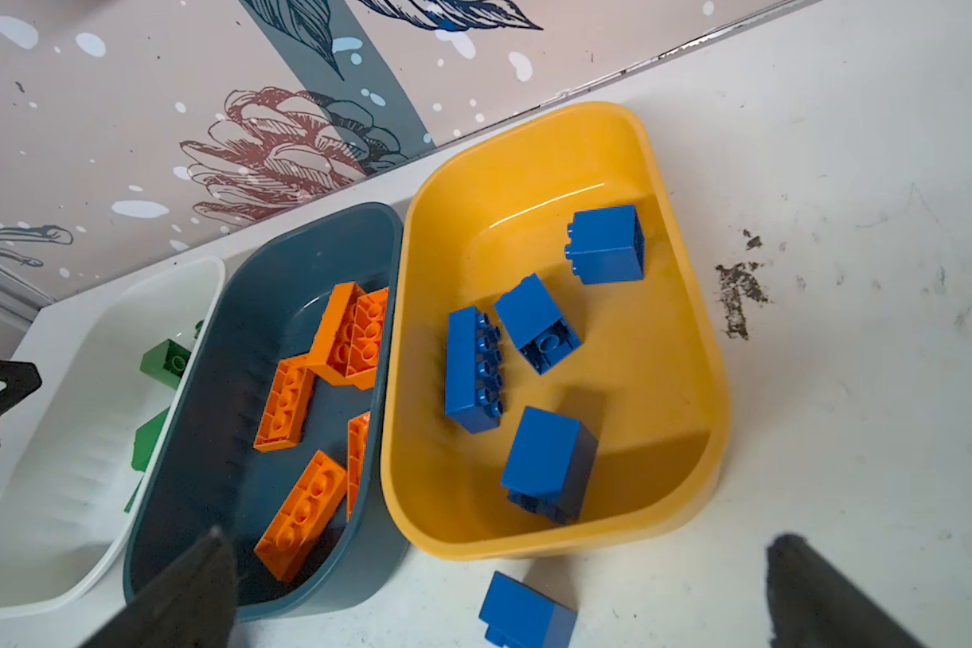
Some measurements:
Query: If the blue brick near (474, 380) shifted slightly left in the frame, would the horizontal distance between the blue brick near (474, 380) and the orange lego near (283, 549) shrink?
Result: Yes.
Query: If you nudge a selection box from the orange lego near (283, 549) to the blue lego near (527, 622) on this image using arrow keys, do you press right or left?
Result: Right.
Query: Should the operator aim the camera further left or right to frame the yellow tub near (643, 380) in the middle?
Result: Right.
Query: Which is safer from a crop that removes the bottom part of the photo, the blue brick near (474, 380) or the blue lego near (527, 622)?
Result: The blue brick.
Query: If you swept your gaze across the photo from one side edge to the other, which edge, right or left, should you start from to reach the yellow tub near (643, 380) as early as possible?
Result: Right.
